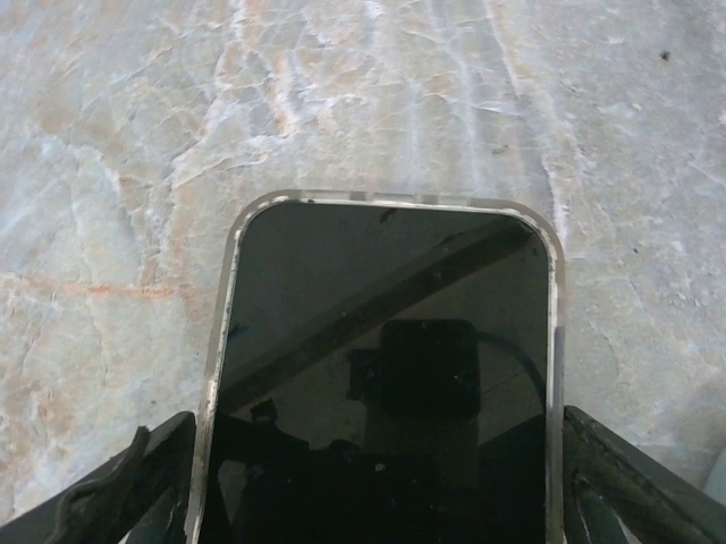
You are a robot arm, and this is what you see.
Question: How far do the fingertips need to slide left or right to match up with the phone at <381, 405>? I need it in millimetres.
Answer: right 1 mm

